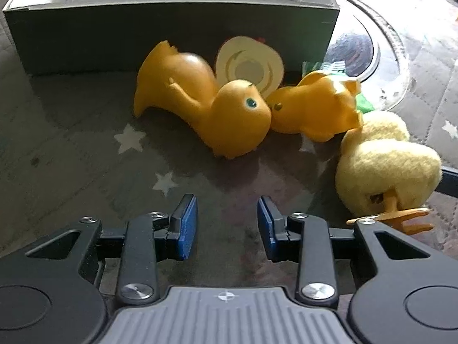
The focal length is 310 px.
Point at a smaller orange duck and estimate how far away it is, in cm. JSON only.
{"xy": [313, 105], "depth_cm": 17.7}
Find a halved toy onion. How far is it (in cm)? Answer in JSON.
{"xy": [250, 67], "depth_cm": 21.5}
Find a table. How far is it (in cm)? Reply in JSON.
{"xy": [16, 126], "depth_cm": 19.9}
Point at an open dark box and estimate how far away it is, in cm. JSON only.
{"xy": [171, 29], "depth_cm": 22.2}
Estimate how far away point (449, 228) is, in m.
0.176
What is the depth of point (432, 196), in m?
0.194
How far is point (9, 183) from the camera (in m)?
0.167
